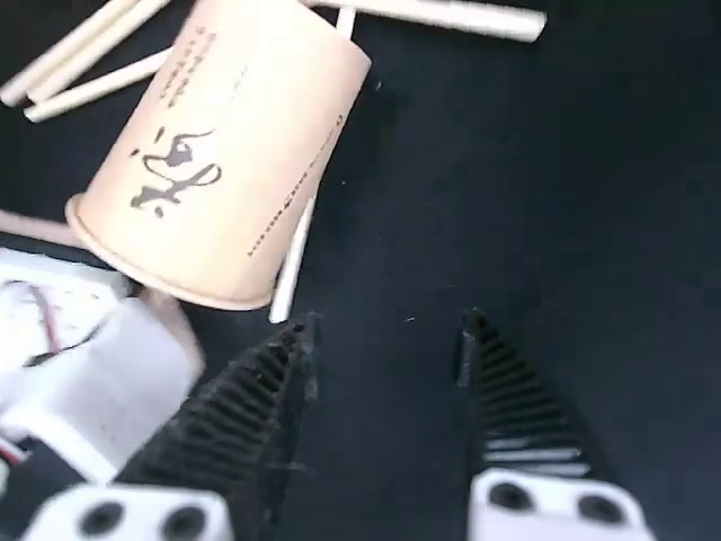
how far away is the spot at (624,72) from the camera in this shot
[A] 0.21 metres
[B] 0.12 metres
A
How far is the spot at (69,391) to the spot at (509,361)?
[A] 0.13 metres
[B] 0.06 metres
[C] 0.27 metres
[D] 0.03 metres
A
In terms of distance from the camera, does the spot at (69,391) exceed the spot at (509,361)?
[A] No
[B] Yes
B
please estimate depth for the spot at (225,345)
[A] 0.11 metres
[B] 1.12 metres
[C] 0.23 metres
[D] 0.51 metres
C
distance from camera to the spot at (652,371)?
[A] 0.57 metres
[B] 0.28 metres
B
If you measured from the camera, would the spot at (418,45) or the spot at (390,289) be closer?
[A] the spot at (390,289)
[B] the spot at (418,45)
B
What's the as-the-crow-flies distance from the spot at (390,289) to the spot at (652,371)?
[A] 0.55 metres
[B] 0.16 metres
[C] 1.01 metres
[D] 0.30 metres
B
